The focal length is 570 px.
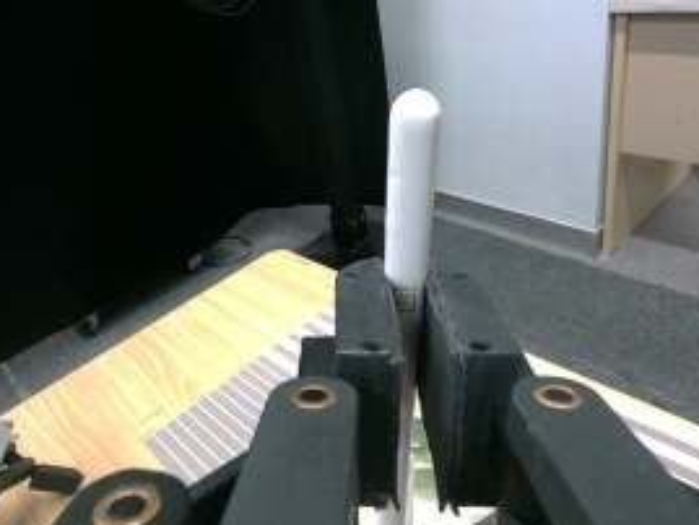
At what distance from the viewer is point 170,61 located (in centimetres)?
148.2

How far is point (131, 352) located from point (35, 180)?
3.006 ft

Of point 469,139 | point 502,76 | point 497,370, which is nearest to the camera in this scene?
point 497,370

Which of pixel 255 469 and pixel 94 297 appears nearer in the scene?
pixel 255 469

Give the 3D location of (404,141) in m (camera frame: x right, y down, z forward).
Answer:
(0.009, -0.019, 0.089)

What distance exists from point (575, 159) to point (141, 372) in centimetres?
128.8

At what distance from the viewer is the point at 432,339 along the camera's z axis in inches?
3.55

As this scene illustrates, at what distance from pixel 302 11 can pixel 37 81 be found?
0.668 meters

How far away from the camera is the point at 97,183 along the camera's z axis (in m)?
1.480

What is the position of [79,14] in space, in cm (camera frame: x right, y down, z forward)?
(-61.9, -56.9, 129.3)

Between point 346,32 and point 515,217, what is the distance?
0.746 m

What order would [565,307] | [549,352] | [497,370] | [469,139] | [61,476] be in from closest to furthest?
[497,370] → [61,476] → [549,352] → [565,307] → [469,139]

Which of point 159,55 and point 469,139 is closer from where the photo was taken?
point 159,55

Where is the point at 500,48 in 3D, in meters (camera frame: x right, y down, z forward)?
(0.405, -0.575, 1.514)

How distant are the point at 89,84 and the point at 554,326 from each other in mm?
1283

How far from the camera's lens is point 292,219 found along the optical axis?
205.3 centimetres

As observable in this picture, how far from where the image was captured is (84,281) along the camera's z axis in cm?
156.8

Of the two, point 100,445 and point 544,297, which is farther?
point 544,297

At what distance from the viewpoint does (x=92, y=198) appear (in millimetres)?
1490

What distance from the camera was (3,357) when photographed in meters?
1.488

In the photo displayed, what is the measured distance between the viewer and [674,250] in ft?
5.060

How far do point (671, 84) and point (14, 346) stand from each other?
69.06 inches

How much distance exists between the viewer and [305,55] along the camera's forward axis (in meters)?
1.553
